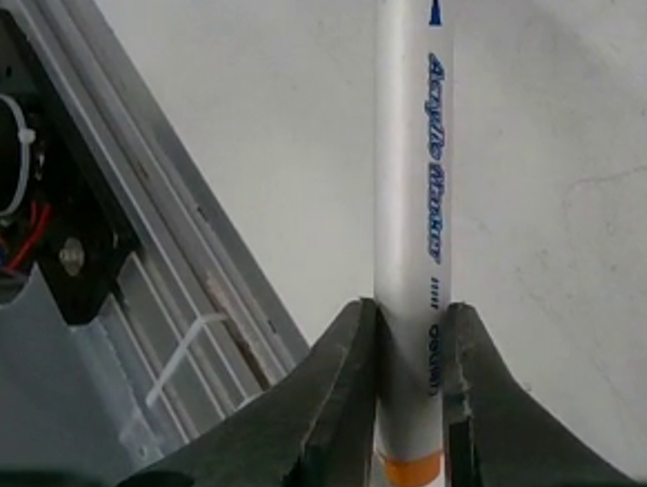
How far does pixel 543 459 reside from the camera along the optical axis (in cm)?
8.1

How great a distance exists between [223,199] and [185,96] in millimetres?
55

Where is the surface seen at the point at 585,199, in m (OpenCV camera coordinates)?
(0.080, -0.013, 0.257)

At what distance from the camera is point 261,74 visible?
36.9 cm

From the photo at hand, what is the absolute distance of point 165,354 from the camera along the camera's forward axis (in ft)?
1.401

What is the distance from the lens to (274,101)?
363 mm

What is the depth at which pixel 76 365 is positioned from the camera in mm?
486

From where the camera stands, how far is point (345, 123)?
1.091 feet

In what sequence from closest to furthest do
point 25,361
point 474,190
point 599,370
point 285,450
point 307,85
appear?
point 285,450 < point 599,370 < point 474,190 < point 307,85 < point 25,361

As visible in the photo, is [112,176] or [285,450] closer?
[285,450]

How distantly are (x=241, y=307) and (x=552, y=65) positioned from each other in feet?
0.590

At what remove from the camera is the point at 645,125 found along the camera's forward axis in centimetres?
24.1

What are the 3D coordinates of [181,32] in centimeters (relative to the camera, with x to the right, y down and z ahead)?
(-6.4, -9.7, 41.1)

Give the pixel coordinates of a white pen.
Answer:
(412,123)

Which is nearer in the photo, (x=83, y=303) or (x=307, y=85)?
(x=307, y=85)

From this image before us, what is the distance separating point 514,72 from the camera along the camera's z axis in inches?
10.82

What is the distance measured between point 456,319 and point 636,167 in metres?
0.135

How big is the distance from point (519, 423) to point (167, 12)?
36.3cm
